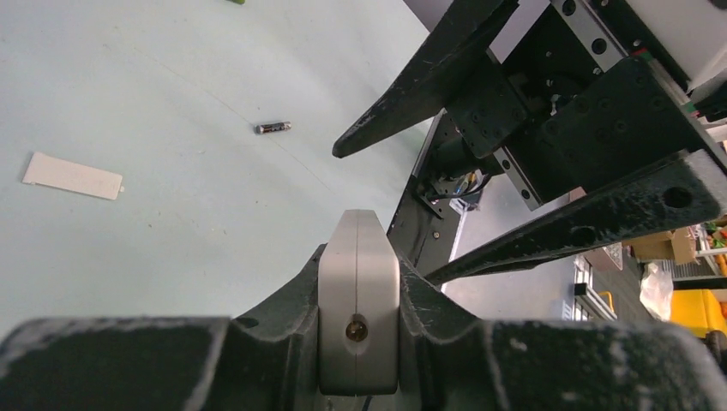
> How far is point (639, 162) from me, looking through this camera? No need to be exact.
Roughly 14 centimetres
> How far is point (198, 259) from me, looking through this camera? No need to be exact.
Roughly 35 centimetres
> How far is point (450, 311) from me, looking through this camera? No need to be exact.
Roughly 8 centimetres
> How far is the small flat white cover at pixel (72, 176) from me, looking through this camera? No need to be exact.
Roughly 30 centimetres
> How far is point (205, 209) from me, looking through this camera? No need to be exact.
Roughly 37 centimetres
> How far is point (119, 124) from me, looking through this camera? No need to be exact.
Roughly 34 centimetres
